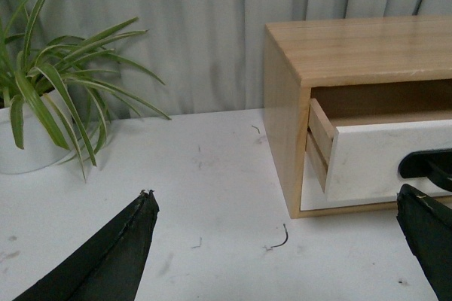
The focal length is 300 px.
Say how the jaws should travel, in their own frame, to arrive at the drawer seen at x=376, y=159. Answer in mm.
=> The gripper should go 109 millimeters right, 87 millimeters down and 133 millimeters forward.
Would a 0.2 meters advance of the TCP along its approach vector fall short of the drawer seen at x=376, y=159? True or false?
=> false
